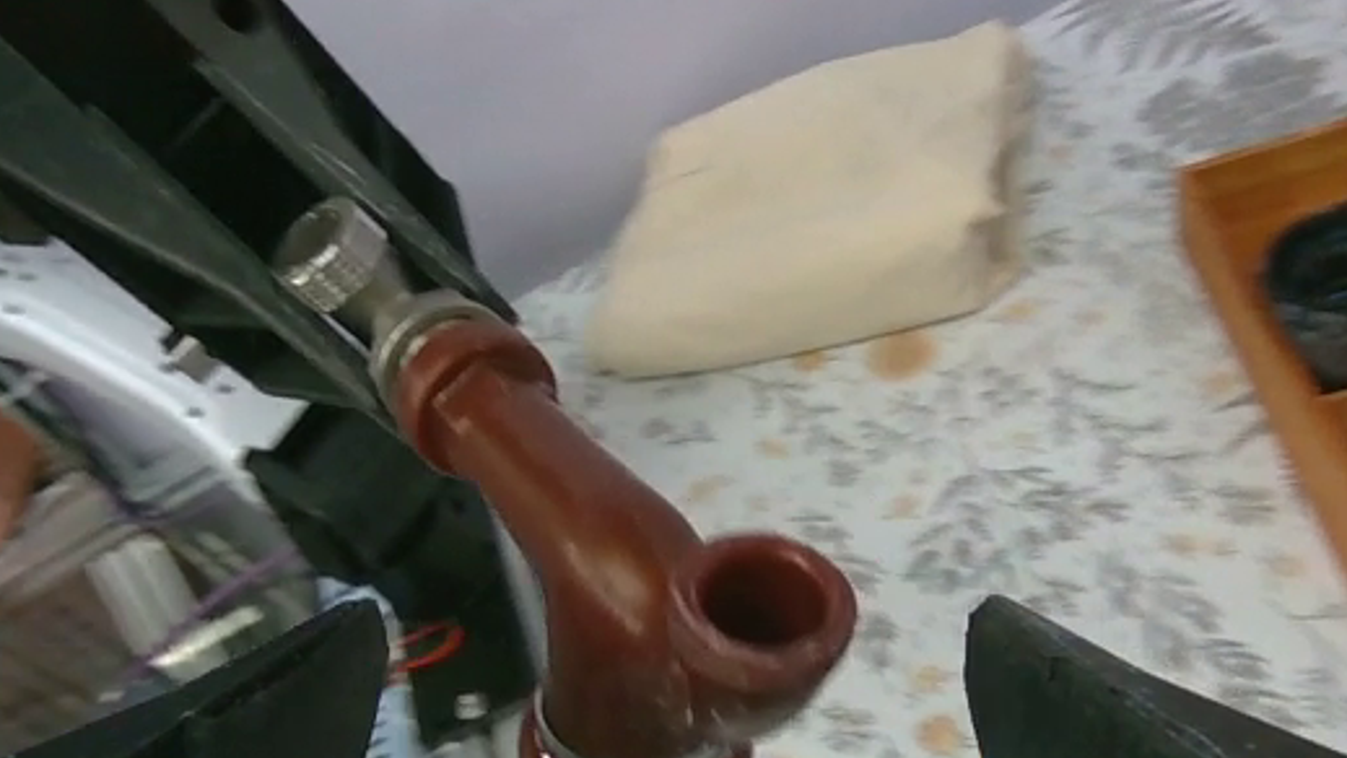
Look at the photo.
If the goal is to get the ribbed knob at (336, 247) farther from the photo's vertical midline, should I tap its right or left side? right
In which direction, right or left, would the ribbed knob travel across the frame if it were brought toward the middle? right
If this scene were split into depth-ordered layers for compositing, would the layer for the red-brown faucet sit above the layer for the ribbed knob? yes
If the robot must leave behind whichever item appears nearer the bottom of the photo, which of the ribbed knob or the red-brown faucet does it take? the ribbed knob
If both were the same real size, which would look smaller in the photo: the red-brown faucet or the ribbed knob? the ribbed knob
